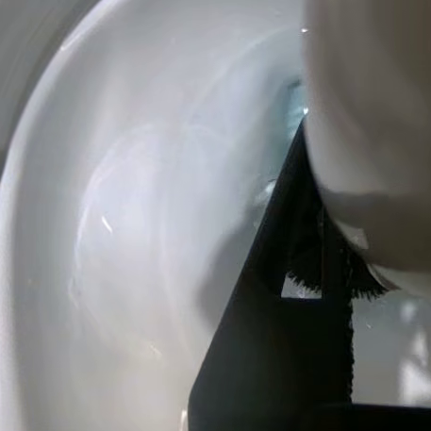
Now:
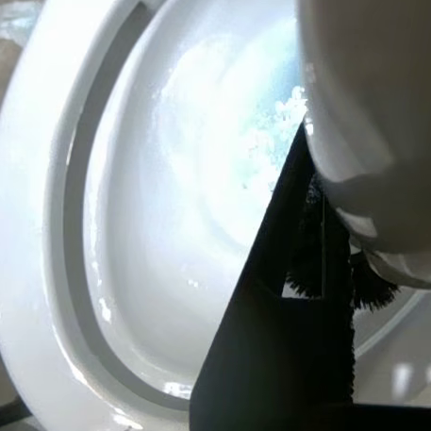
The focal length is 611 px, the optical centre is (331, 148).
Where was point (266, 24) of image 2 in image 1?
[202, 89]
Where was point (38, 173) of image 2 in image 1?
out of view
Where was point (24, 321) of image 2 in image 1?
out of view
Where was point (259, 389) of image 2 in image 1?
on the gripper
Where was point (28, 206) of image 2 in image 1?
out of view
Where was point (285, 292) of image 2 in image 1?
on the gripper
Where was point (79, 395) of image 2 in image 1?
out of view
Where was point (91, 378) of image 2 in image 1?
out of view
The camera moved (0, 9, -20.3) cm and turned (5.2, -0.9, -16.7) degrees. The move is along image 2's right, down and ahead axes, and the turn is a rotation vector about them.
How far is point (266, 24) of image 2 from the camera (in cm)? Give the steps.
In image 1: (202, 89)
Lens distortion: small
With the camera's turn undone = (202, 89) rotated by (-5.2, 0.9, 16.7) degrees = (227, 111)
Shift in y = 111 - 24 = 87 px
Pixels from centre = 111 - 148 = -37 px
Depth = (focal length * move down - pixels from centre * move ahead) / shift = (611 * 9 - (-37) * (-20.3)) / 87 = (5499 - 751.1) / 87 = 4747.9 / 87 = 54.6 cm
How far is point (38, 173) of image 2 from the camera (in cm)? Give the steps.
In image 1: out of view, so can't triangulate
Depth ≈ 39.5 cm
